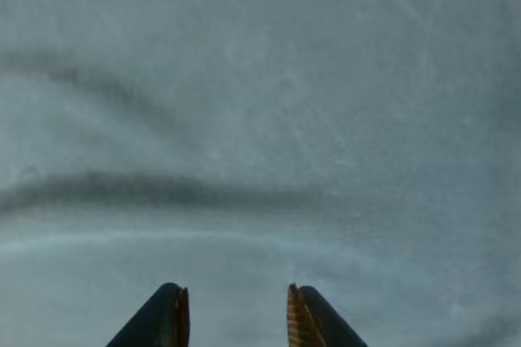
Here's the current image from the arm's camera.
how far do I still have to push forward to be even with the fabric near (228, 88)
Roughly 0.117 m.
